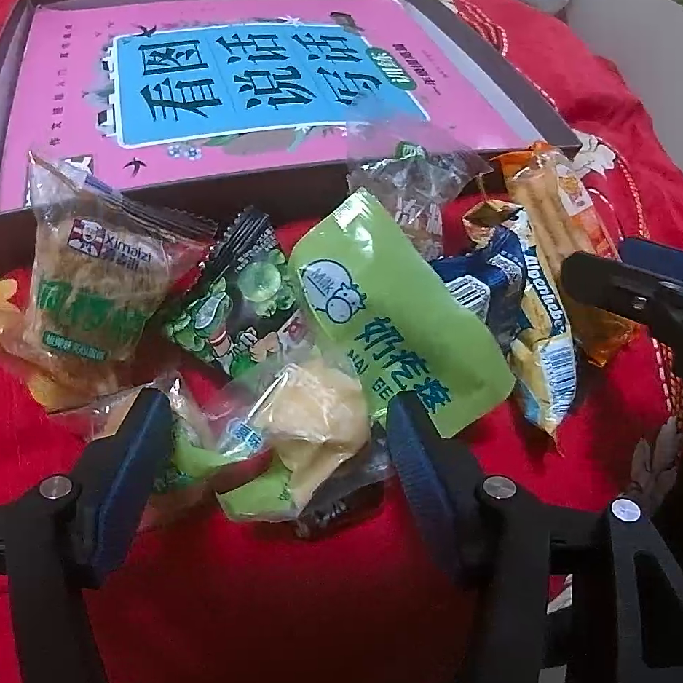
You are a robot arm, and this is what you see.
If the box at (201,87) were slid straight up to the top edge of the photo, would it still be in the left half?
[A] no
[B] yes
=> B
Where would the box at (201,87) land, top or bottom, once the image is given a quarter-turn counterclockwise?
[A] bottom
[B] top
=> A
